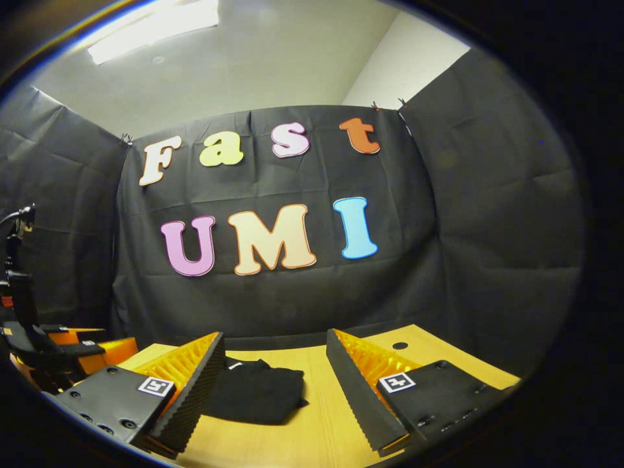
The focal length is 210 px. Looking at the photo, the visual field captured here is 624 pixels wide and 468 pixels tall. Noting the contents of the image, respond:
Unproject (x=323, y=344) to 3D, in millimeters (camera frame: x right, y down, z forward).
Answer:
(74, 556, 852)

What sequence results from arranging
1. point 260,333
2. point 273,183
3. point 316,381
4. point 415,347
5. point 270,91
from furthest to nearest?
point 270,91
point 273,183
point 260,333
point 415,347
point 316,381

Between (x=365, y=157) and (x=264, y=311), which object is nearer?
(x=264, y=311)

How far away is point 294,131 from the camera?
1.027 metres

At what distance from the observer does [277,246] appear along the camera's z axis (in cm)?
89.7

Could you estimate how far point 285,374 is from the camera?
47.2 centimetres

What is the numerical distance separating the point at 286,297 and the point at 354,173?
2.356 ft

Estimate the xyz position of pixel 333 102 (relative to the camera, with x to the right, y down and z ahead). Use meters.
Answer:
(0.346, -1.780, 2.113)

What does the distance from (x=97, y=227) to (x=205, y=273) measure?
2.341ft

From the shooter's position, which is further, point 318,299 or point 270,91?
point 270,91

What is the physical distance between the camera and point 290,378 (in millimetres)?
446

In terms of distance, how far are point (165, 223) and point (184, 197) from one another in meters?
0.176

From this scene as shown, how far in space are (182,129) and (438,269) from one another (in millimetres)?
1671

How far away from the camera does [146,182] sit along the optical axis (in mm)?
883

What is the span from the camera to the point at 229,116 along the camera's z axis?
102.3cm

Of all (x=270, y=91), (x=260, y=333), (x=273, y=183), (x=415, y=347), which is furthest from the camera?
(x=270, y=91)

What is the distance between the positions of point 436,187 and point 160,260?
1415mm

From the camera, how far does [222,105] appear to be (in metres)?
1.776

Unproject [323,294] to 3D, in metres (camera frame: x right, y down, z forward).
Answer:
(0.055, 0.284, 0.878)

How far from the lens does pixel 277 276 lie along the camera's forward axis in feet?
2.869

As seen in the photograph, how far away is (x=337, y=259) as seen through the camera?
2.963 feet

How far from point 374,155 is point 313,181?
0.373 meters
